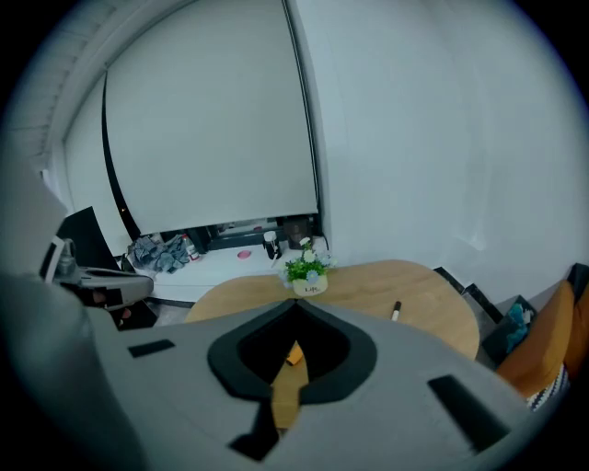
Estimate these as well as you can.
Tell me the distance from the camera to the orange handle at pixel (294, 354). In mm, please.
269 mm
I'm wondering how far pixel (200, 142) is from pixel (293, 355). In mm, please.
992 mm
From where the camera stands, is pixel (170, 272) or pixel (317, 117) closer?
Pixel (317, 117)
